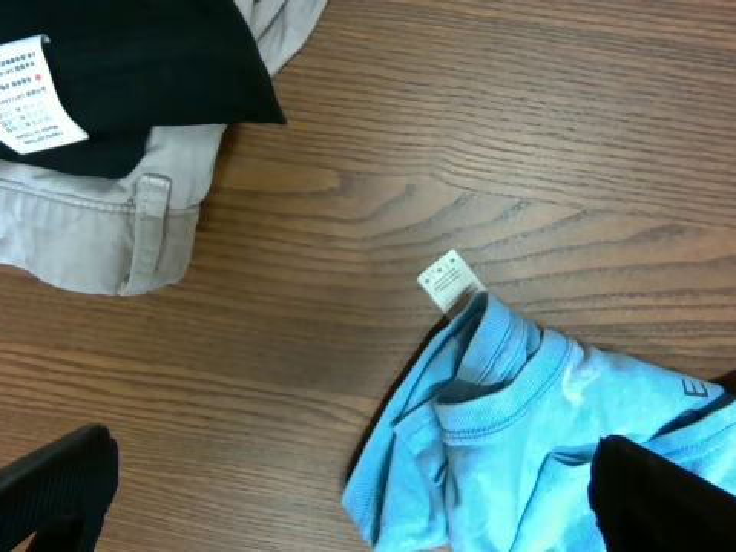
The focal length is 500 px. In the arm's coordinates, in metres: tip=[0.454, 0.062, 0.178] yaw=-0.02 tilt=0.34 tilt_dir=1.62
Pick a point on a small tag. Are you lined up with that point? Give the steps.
Small tag: at (6, 69)
Spot straight below the gripper: (365, 301)
Gap right in the picture ≈ -0.109 m
Gap up in the picture ≈ 0.090 m
Picture right, in the arm's axes = (cos(yaw), sin(yaw)) = (cos(-0.02), sin(-0.02)) = (1.000, -0.020)
Picture up, in the arm's axes = (-sin(yaw), cos(yaw)) = (0.020, 1.000)
Move = gap right × picture right + gap up × picture up = -0.109 × (1.000, -0.020) + 0.090 × (0.020, 1.000) = (-0.107, 0.092) m
New position = tip + move = (0.454, 0.062) + (-0.107, 0.092) = (0.347, 0.154) m
Length of the move = √((-0.107)² + 0.092²) = 0.141 m
Lined up (within 0.02 m)? 0.141 ≥ 0.02, so no
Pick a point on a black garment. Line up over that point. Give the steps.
Black garment: at (152, 60)
Spot straight below the gripper: (365, 301)
Gap right in the picture ≈ -0.066 m
Gap up in the picture ≈ 0.094 m
Picture right, in the arm's axes = (cos(yaw), sin(yaw)) = (cos(-0.02), sin(-0.02)) = (1.000, -0.020)
Picture up, in the arm's axes = (-sin(yaw), cos(yaw)) = (0.020, 1.000)
Move = gap right × picture right + gap up × picture up = -0.066 × (1.000, -0.020) + 0.094 × (0.020, 1.000) = (-0.064, 0.095) m
New position = tip + move = (0.454, 0.062) + (-0.064, 0.095) = (0.390, 0.157) m
Length of the move = √((-0.064)² + 0.095²) = 0.115 m
Lined up to begin with (within 0.02 m)? 0.115 ≥ 0.02, so no
